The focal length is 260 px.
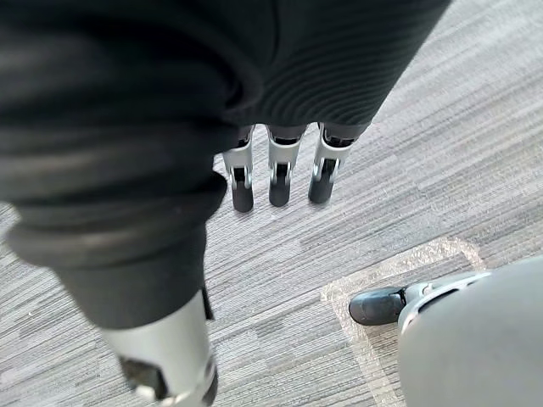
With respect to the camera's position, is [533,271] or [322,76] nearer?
[322,76]

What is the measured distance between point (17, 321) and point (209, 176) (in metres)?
1.21

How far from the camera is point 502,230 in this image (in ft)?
1.56

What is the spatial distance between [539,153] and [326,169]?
0.60 metres

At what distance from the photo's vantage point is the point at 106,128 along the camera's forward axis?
4.2 centimetres

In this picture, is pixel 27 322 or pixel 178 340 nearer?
pixel 178 340

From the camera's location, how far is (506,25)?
1.789 feet

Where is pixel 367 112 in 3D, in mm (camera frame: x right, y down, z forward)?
(36, -35, 87)

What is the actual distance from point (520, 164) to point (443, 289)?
1.453 ft

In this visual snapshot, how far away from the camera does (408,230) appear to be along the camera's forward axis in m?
0.53

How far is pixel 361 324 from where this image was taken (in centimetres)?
51.3

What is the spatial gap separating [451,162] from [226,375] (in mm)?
674

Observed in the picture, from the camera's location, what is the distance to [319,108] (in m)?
0.08

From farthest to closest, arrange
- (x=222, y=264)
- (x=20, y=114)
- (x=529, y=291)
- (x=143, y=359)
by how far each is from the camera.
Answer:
(x=222, y=264) > (x=529, y=291) > (x=143, y=359) > (x=20, y=114)

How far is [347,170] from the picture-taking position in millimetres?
595

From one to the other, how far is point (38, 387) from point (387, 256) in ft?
3.52

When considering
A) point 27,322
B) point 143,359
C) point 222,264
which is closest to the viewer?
point 143,359

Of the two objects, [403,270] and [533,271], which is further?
[403,270]

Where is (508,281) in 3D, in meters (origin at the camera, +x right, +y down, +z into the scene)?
(0.109, 0.030, 0.112)

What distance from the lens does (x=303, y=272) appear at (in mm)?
579

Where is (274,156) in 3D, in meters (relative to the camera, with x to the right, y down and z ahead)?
(0.006, -0.033, 0.147)

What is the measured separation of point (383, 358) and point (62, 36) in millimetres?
610

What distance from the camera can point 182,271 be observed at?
6.1 centimetres
